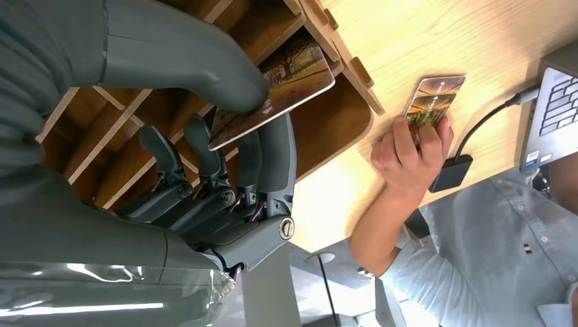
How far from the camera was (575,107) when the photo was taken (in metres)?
0.365

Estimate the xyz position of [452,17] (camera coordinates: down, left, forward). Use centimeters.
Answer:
(-13.2, -14.5, 25.6)

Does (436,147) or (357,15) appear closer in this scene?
(357,15)

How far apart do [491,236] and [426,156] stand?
0.403 metres

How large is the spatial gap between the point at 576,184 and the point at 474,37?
581mm

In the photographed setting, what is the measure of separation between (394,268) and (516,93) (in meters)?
0.371

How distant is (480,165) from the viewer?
0.452 m

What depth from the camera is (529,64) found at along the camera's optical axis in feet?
1.034

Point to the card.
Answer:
(272, 84)

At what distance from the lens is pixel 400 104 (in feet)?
1.066

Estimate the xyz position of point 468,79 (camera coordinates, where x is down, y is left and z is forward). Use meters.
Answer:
(-0.095, -0.195, 0.314)

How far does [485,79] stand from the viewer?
31.9cm

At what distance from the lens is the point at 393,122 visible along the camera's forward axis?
0.343 m

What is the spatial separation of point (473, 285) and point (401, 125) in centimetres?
43.8

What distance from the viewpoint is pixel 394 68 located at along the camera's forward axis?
0.286 metres

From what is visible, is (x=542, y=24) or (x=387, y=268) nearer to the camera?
(x=542, y=24)

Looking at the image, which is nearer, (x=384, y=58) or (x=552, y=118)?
(x=384, y=58)

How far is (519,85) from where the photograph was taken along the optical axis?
0.336 meters
